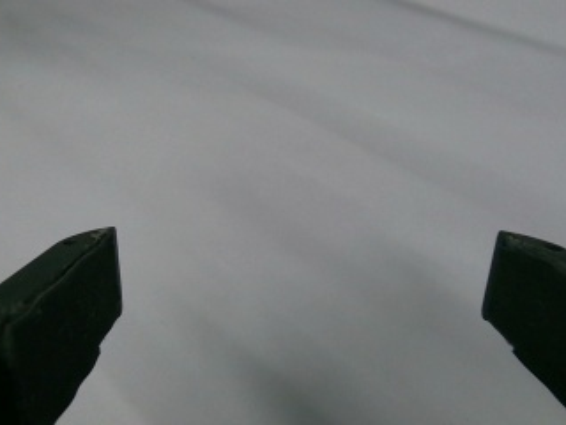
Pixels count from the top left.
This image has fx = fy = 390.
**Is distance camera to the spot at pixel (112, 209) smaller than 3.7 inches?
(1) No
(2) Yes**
(1) No

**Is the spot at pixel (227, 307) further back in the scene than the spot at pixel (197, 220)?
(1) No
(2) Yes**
(1) No

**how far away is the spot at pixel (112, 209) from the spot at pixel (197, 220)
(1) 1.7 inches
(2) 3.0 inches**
(1) 1.7 inches

